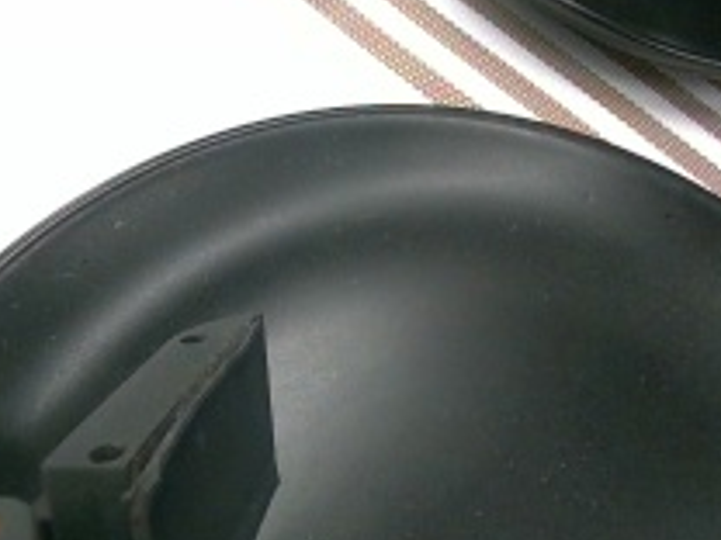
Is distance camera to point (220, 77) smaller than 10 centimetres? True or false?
false
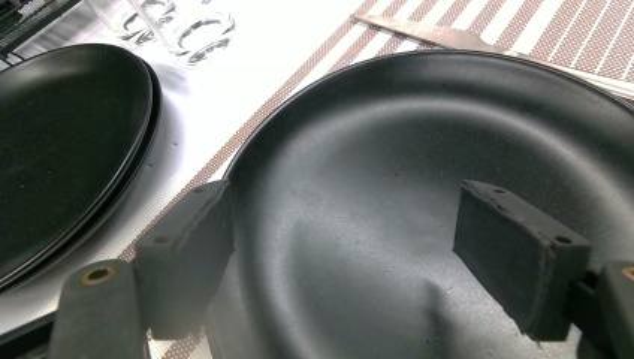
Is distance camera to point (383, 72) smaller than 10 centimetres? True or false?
false
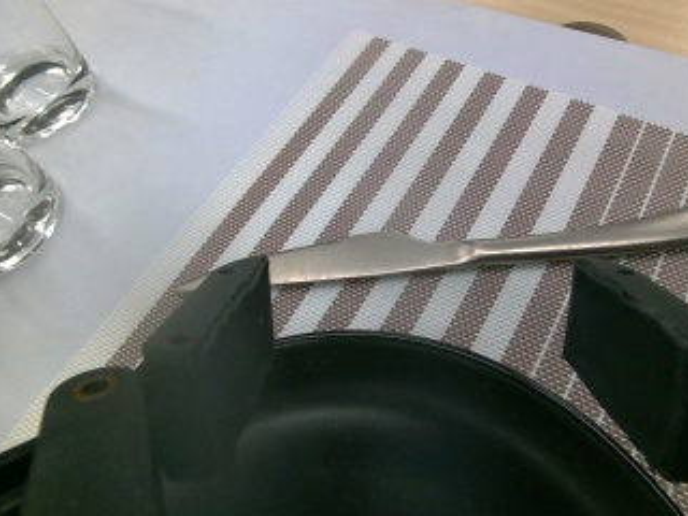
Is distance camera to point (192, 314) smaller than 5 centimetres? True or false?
false
